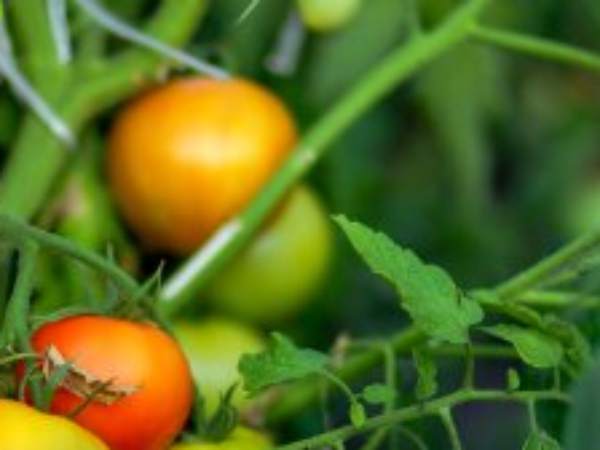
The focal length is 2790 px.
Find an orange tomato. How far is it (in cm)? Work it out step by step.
Position in the image: (194, 156)
Edge pixels: (121, 212), (274, 95)
Size in pixels = sqrt((274 - 121)^2 + (212 - 95)^2) = 193 px
True size: about 7.3 cm
Distance = focal length * true size / size in pixels = 2790 * 7.3 / 193 = 105.5 cm
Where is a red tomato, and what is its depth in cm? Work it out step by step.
Position in the image: (119, 381)
Edge pixels: (49, 322), (178, 432)
Size in pixels = sqrt((178 - 49)^2 + (432 - 322)^2) = 170 px
True size: about 5.4 cm
Distance = focal length * true size / size in pixels = 2790 * 5.4 / 170 = 88.6 cm
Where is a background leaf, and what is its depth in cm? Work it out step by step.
Position in the image: (416, 285)
Edge pixels: (338, 215), (467, 330)
Size in pixels = sqrt((467 - 338)^2 + (330 - 215)^2) = 173 px
True size: about 5.2 cm
Distance = focal length * true size / size in pixels = 2790 * 5.2 / 173 = 83.9 cm
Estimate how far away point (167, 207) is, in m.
1.07
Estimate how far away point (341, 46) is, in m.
1.18
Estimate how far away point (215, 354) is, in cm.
104.6
